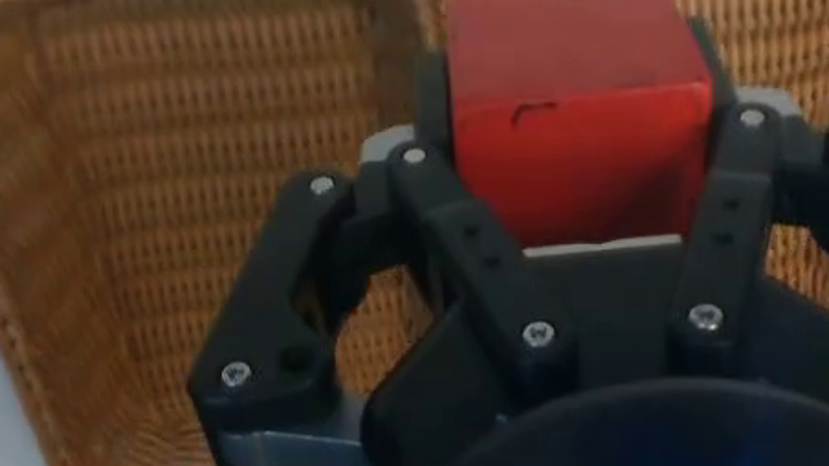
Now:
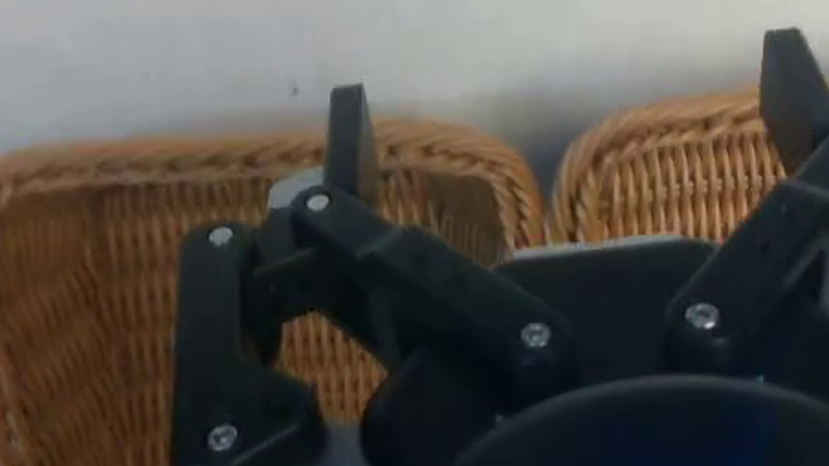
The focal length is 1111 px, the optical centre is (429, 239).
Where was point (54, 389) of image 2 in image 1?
[10, 201]
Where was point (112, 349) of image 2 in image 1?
[67, 160]
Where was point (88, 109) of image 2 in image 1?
out of view
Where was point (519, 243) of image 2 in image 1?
[441, 42]
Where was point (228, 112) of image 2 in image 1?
out of view
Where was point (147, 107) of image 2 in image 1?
out of view
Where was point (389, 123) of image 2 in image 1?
out of view
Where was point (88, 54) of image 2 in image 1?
out of view
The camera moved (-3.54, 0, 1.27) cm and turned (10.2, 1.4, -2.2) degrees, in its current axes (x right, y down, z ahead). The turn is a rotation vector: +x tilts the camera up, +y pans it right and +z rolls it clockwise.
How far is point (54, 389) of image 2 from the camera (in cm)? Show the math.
Match in image 1: (10, 201)
Lens distortion: small
With the camera's turn undone = (10, 201) rotated by (-10.2, -1.4, 2.2) degrees = (-27, 383)
Disparity in x = -27 - 54 = -81 px
Pixels from centre = -27 - 429 = -456 px
Depth = (focal length × move right - pixels from centre × move ahead) / disparity = (1111 × (-3.54) - (-456) × 1.27) / (-81) = (-3932.94 - (-579.12)) / (-81) = -3353.82 / (-81) = 41.4 cm
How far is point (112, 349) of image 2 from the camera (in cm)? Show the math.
Match in image 1: (67, 160)
Lens distortion: small
With the camera's turn undone = (67, 160) rotated by (-10.2, -1.4, 2.2) degrees = (35, 344)
Disparity in x = 35 - 112 = -77 px
Pixels from centre = 35 - 429 = -394 px
Depth = (focal length × move right - pixels from centre × move ahead) / disparity = (1111 × (-3.54) - (-394) × 1.27) / (-77) = (-3932.94 - (-500.38)) / (-77) = -3432.56 / (-77) = 44.6 cm
